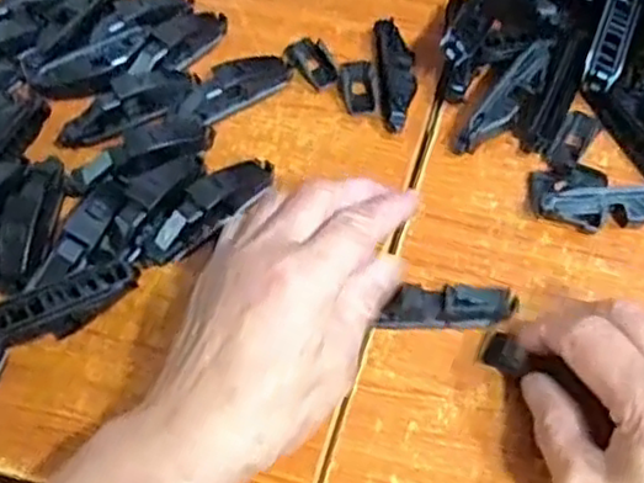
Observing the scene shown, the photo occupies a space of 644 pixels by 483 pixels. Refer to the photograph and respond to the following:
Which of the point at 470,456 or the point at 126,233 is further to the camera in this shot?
the point at 126,233

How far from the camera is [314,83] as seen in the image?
1.574 ft

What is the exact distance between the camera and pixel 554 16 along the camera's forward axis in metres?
0.45

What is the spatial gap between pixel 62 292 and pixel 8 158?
0.325 ft

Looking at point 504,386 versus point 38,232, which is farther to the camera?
point 38,232

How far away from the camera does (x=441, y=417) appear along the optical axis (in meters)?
0.37

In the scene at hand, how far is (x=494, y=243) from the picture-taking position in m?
0.41

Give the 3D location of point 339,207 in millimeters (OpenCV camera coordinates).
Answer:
(8, -15, 355)

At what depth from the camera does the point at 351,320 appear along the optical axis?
0.34m

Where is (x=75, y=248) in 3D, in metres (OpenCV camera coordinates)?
(-0.120, 0.003, 0.408)

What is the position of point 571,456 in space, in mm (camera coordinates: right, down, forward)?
(96, 83, 306)

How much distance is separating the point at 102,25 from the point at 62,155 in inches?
3.54

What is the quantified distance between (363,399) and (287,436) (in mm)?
64

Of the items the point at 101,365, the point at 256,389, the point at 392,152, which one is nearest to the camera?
the point at 256,389

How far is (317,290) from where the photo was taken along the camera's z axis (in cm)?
32.2

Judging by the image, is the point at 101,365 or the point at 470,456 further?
the point at 101,365

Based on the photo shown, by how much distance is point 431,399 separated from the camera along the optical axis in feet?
1.22

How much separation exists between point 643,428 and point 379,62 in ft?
0.88

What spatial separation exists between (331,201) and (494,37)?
0.17 metres

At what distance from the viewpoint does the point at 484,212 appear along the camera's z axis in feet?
1.39

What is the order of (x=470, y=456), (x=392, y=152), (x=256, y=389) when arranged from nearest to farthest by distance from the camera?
(x=256, y=389) → (x=470, y=456) → (x=392, y=152)

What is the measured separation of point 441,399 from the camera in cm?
37.0

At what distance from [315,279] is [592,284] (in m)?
0.16
